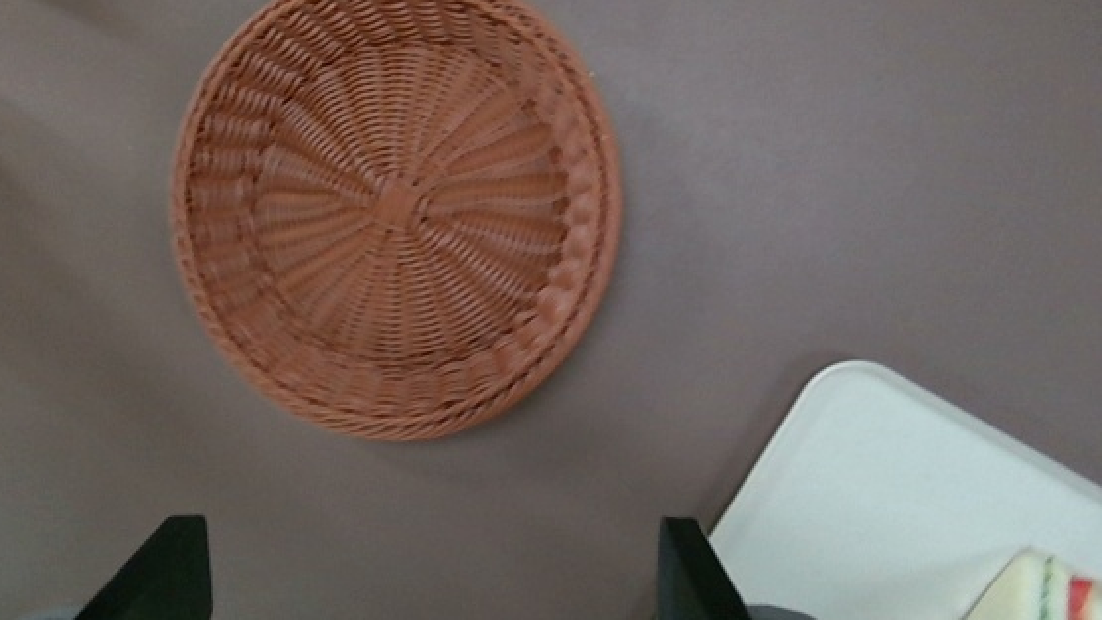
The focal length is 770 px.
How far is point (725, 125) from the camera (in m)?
0.48
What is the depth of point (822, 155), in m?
0.47
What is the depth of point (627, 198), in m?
0.49
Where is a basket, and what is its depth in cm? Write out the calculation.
Pixel: (397, 202)
Edges: (172, 201), (621, 201)
Size in the image = 621 − 172 = 449 px
Real size ≈ 29.1 cm
Depth = focal length × real size / size in the image = 770 × 29.1 / 449 = 49.9 cm
